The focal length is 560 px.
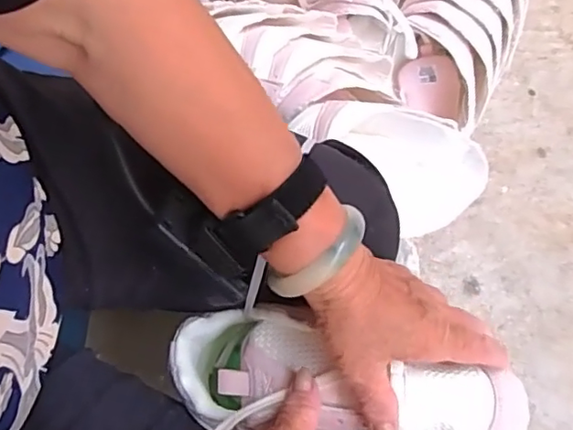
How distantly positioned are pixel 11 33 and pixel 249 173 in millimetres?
129

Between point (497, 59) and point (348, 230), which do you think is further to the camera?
point (497, 59)

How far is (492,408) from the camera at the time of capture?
36.1cm

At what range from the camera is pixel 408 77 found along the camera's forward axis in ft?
2.51

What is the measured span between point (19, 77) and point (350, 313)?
0.28m

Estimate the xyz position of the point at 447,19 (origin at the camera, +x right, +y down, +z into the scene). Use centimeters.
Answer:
(20.6, -25.1, 70.6)

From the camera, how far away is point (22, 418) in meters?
0.33

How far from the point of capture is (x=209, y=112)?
0.26 m

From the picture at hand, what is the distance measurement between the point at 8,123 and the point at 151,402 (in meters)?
0.21

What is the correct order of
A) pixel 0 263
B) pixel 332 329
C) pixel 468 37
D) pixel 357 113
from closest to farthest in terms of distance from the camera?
pixel 0 263
pixel 332 329
pixel 357 113
pixel 468 37

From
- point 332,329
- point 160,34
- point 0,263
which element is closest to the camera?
point 160,34

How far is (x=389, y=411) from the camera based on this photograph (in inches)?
13.45

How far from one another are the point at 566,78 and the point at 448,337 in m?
0.67

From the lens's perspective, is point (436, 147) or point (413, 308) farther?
point (436, 147)

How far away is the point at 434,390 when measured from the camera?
0.37m

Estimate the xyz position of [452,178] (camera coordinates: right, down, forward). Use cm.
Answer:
(17.8, -4.0, 60.6)

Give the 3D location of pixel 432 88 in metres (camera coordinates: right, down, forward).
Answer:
(0.198, -0.173, 0.757)

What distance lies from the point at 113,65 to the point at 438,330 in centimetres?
23.3

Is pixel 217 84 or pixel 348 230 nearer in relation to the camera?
pixel 217 84

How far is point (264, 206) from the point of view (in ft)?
0.94

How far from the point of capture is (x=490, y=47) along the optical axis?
0.72 metres

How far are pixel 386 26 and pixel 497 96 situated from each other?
22.7 centimetres

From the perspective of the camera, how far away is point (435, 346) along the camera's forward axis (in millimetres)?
337
